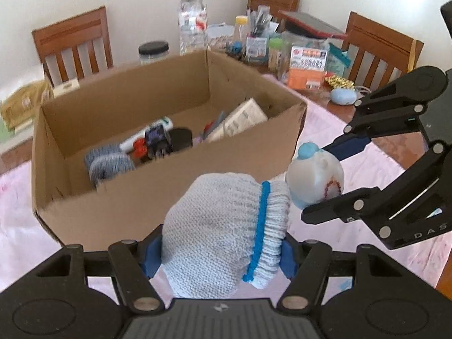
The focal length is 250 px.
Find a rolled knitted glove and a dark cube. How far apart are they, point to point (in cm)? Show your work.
Rolled knitted glove: at (223, 236), depth ≈ 11.6 cm
Dark cube: at (157, 142), depth ≈ 32.3 cm
Difference in the image plane ≈ 10.7 cm
Depth difference = 32.3 − 11.6 = 20.7 cm
Total distance = √(difference in the image plane² + depth difference²) = √(10.7² + 20.7²) = 23.3 cm
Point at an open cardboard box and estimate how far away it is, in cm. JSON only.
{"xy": [163, 192], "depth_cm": 21.9}
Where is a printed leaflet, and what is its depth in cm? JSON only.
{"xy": [241, 120], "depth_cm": 27.0}
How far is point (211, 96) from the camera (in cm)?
44.4
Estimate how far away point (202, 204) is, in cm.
12.8
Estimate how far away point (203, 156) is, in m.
0.22
